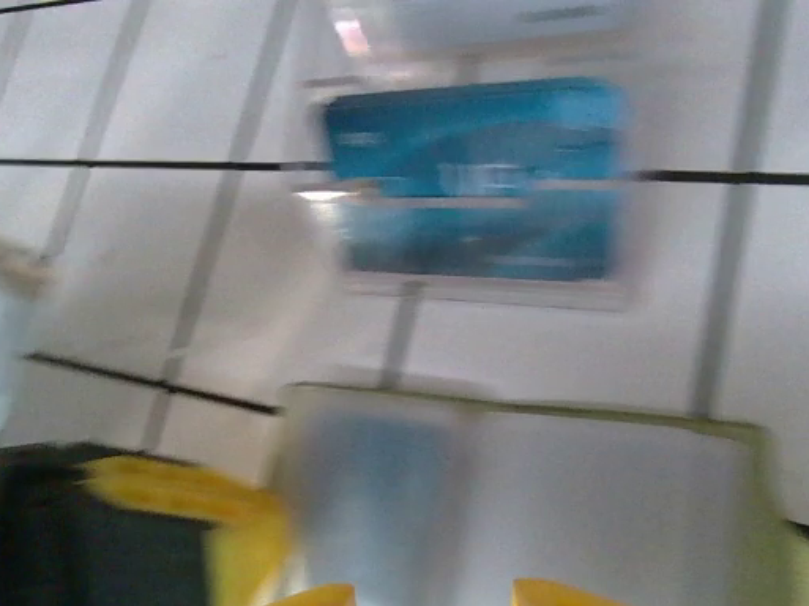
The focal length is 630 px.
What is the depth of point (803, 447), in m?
0.165
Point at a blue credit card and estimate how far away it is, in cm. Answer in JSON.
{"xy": [489, 177], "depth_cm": 18.0}
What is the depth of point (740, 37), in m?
0.196
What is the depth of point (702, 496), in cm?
16.8
